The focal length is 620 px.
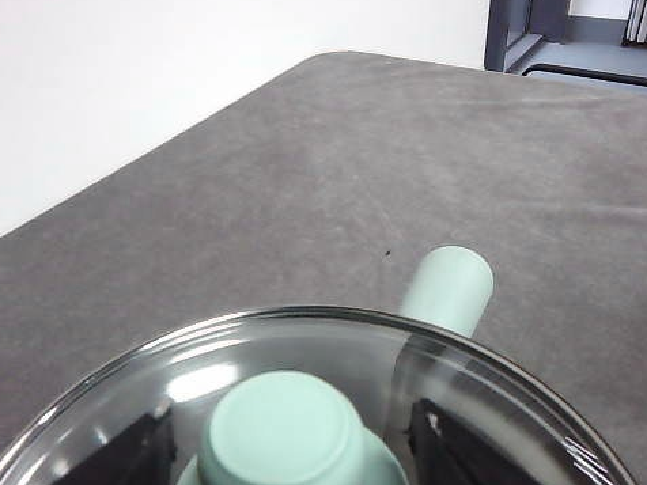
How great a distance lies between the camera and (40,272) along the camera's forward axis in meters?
0.46

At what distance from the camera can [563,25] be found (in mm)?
3082

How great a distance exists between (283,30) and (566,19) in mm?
2730

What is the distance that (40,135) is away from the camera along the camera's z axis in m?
0.51

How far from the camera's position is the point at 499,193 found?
1.722 ft

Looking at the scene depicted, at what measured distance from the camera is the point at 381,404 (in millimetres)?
190

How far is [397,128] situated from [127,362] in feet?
1.63

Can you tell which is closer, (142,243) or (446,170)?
(142,243)

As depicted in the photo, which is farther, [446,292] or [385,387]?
[446,292]

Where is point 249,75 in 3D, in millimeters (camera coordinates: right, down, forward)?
(-86, -193, 723)

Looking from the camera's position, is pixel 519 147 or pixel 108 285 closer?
pixel 108 285

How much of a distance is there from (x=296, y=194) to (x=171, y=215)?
0.11 m

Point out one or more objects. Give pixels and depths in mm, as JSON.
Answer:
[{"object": "mint-green knob", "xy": [290, 469], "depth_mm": 106}]

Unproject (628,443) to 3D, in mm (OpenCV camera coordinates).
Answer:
(157, 104, 323)

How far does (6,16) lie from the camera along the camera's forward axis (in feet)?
1.53

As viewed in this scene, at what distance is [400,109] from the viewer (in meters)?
0.67

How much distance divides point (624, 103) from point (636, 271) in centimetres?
28.1

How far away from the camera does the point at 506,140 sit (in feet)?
1.97
